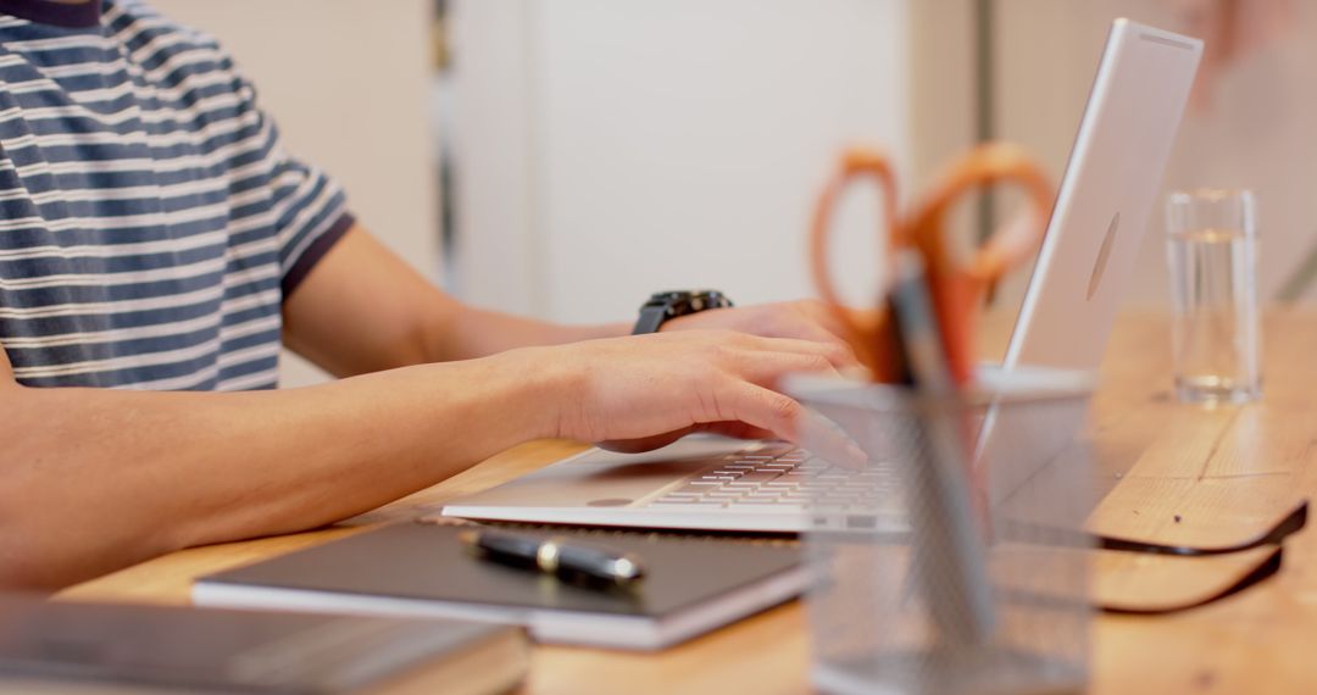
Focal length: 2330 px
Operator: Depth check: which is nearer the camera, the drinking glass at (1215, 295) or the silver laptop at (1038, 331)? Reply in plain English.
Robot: From the camera's viewpoint, the closer of the drinking glass at (1215, 295) and the silver laptop at (1038, 331) is the silver laptop.
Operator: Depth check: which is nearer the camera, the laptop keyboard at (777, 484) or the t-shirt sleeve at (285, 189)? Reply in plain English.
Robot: From the camera's viewpoint, the closer of the laptop keyboard at (777, 484) and the t-shirt sleeve at (285, 189) is the laptop keyboard.
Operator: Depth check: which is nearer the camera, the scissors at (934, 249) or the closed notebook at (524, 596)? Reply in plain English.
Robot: From the camera's viewpoint, the closer of the scissors at (934, 249) and the closed notebook at (524, 596) is the scissors.
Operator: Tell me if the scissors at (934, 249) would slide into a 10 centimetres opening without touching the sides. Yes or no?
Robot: Yes
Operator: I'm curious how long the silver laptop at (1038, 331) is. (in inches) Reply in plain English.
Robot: The longest visible dimension of the silver laptop at (1038, 331) is 14.3 inches.
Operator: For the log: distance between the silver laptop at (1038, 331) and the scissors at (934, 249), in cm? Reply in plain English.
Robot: Going straight from the silver laptop at (1038, 331) to the scissors at (934, 249) covers 23.9 centimetres.
